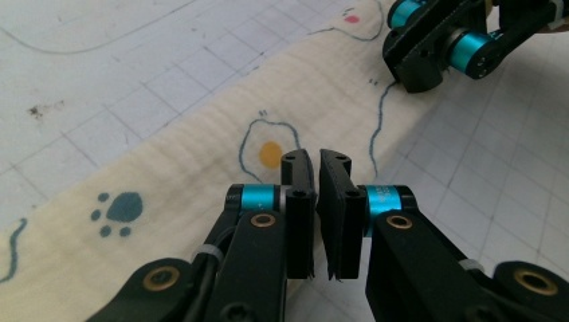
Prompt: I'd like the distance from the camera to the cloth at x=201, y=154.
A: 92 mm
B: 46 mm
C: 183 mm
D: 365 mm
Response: A: 92 mm

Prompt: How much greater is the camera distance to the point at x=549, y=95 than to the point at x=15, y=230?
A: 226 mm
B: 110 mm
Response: B: 110 mm

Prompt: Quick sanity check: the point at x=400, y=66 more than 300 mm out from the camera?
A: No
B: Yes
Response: A: No

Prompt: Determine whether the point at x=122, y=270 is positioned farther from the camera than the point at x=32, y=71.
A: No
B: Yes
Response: A: No

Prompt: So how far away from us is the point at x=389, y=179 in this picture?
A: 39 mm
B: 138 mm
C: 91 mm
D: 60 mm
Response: B: 138 mm

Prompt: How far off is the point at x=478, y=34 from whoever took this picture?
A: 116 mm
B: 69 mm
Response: A: 116 mm

